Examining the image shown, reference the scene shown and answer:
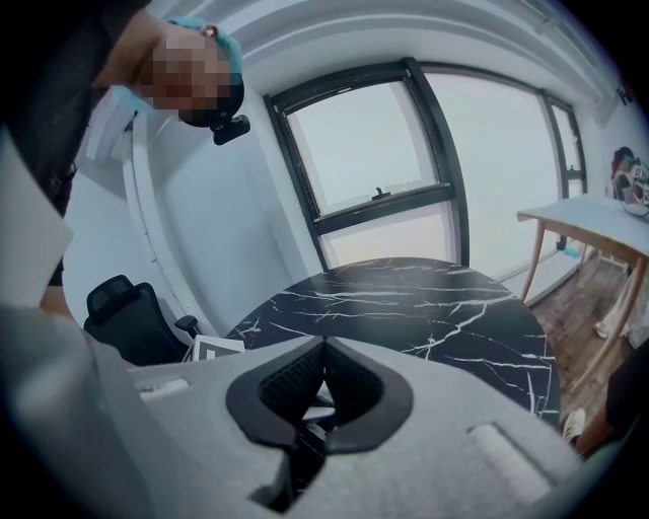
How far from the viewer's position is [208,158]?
0.56 meters

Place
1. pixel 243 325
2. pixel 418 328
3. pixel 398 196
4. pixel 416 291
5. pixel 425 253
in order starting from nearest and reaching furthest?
pixel 418 328 < pixel 416 291 < pixel 243 325 < pixel 398 196 < pixel 425 253

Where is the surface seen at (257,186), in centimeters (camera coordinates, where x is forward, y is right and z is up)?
(57.4, -29.2, 31.5)

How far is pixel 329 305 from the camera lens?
43.4 centimetres

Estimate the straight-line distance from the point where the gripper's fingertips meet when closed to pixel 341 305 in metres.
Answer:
0.32

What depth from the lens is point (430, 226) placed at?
0.86 metres

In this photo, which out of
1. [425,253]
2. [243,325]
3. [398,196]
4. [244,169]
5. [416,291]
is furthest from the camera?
[425,253]

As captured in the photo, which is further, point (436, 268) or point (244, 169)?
point (244, 169)

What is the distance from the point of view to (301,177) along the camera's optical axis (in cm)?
80.0

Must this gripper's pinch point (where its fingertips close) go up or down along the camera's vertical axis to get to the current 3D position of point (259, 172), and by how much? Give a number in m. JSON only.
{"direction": "up", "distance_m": 0.418}

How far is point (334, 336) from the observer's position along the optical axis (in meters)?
0.32

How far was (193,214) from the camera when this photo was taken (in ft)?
2.18

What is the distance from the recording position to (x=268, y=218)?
0.62m

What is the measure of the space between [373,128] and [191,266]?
140.1cm

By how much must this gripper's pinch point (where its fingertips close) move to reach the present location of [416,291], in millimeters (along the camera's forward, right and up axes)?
(249, 237, -26)

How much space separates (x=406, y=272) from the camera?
45.6 centimetres

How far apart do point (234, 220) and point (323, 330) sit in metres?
0.64

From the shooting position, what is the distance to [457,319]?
228 mm

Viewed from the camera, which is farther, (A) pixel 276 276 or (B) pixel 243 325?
(A) pixel 276 276

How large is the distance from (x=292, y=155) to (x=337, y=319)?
86.7 cm

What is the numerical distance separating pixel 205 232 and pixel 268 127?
65.1 cm

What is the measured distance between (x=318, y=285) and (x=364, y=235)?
0.51 meters

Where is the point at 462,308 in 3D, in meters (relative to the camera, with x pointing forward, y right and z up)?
(0.244, 0.278, -0.098)

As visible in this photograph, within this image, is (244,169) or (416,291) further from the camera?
(244,169)

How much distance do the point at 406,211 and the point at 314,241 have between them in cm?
58.6

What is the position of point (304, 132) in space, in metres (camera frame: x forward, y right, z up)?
(0.760, -0.132, 0.777)

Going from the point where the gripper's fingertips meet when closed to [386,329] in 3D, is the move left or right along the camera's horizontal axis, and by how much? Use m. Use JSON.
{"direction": "right", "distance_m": 0.129}
